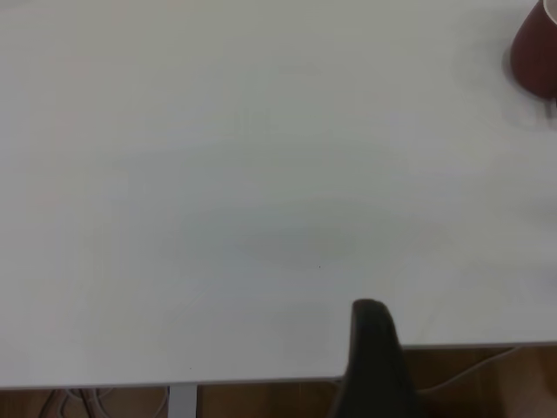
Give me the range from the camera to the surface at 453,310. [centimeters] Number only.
46.6

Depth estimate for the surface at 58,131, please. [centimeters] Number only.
54.8

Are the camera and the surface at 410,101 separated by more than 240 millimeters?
yes

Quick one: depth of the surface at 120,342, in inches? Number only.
17.9

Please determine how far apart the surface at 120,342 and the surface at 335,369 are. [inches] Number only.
7.2

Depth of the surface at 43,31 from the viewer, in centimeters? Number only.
60.7

